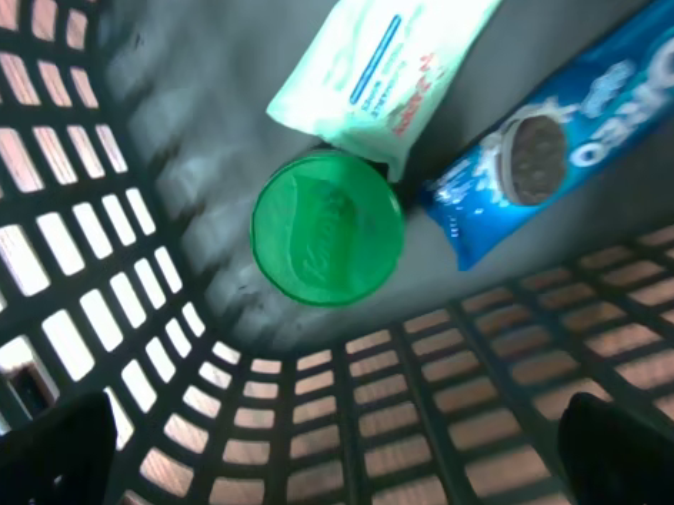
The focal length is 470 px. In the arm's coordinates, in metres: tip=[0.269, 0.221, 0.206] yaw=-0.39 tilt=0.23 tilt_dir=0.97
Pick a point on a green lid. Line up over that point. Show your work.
Green lid: at (327, 216)
Where the gripper would land: (319, 276)
Gap right in the picture: about 0.003 m
Gap up in the picture: about 0.026 m
Picture right, in the arm's axes = (cos(yaw), sin(yaw)) = (cos(-0.39), sin(-0.39)) = (0.925, -0.380)
Picture up, in the arm's axes = (-sin(yaw), cos(yaw)) = (0.380, 0.925)
Move = gap right * picture right + gap up * picture up = 0.003 * (0.925, -0.380) + 0.026 * (0.380, 0.925) = (0.013, 0.023) m
Goal = tip + move = (0.269, 0.221) + (0.013, 0.023) = (0.282, 0.244) m
Length of the move = sqrt(0.013^2 + 0.023^2) = 0.026 m
Already lined up (within 0.02 m)? 0.026 >= 0.02, so no
